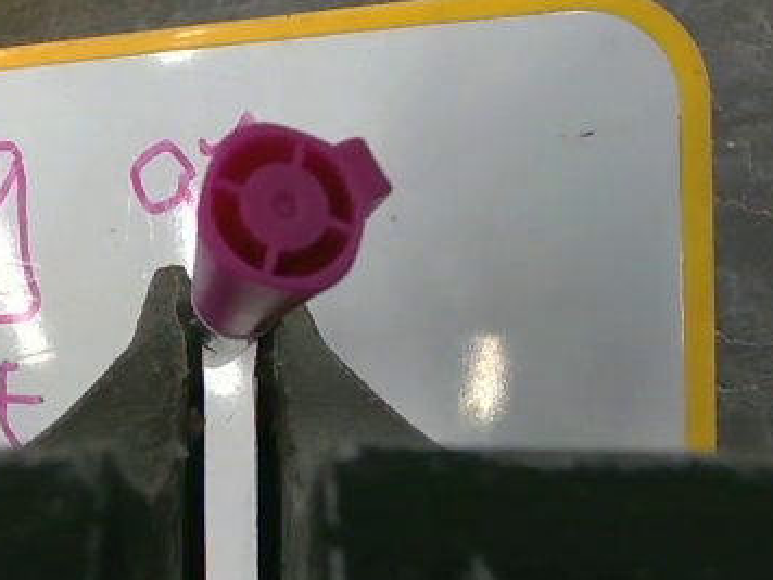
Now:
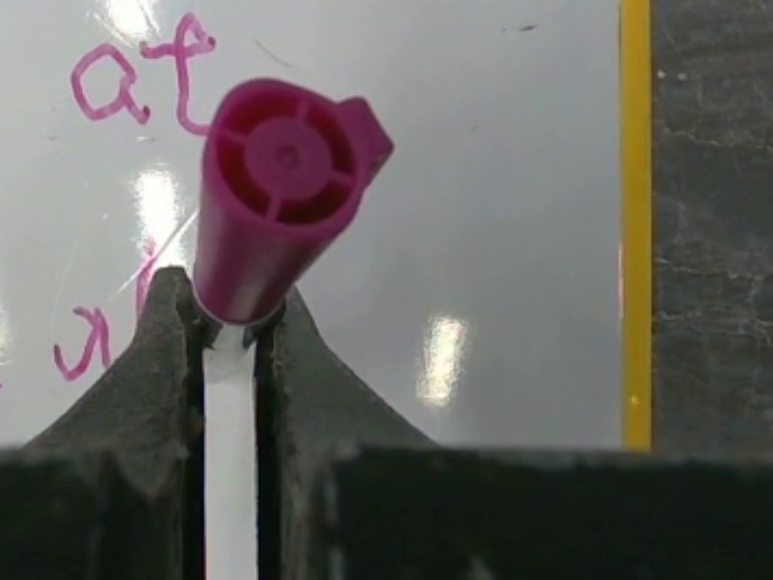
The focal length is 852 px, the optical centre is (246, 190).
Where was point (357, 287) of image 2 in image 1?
[414, 382]
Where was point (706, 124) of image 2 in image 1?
[757, 194]
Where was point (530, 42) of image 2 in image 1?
[587, 147]
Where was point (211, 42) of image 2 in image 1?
hidden
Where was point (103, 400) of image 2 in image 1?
on the gripper
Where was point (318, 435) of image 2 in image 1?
on the gripper
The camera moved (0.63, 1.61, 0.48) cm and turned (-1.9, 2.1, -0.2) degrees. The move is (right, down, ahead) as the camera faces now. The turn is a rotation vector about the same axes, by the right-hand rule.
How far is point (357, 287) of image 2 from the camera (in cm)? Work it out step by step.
Match in image 1: (414, 382)
Lens distortion: small
With the camera's turn undone = (414, 382) rotated by (1.9, -2.1, 0.2) degrees = (380, 352)
Disparity in y = 352 - 287 = 65 px
Pixels from centre = 352 - 190 = 162 px
Depth = (focal length · move down - pixels from centre · move ahead) / disparity = (852 · 1.61 - 162 · 0.48) / 65 = (1371.72 - 77.76) / 65 = 1293.96 / 65 = 19.9 cm
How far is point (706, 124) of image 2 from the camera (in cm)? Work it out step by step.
Match in image 1: (757, 194)
Lens distortion: small
With the camera's turn undone = (757, 194) rotated by (1.9, -2.1, 0.2) degrees = (716, 168)
Disparity in y = 168 - 124 = 44 px
Pixels from centre = 168 - 190 = -22 px
Depth = (focal length · move down - pixels from centre · move ahead) / disparity = (852 · 1.61 - (-22) · 0.48) / 44 = (1371.72 - (-10.56)) / 44 = 1382.28 / 44 = 31.4 cm
